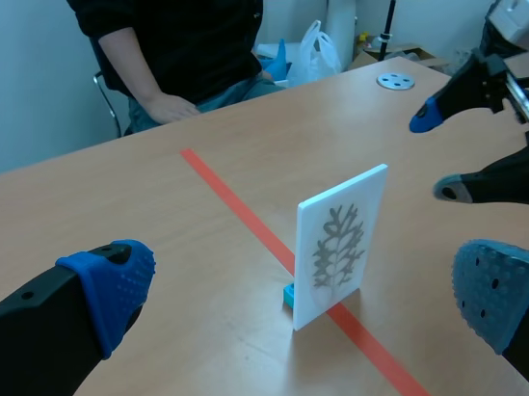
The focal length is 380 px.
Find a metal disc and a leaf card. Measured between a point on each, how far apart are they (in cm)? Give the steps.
Metal disc: at (393, 81), depth ≈ 78.7 cm
Leaf card: at (335, 221), depth ≈ 29.6 cm
Offset in the image plane ≈ 37.5 cm
Depth offset = 78.7 - 29.6 = 49.1 cm
Total distance = √(offset in the image plane² + depth offset²) = √(37.5² + 49.1²) = 61.8 cm
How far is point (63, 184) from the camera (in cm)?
54.3
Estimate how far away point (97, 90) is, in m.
1.044
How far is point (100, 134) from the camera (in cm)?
110.9
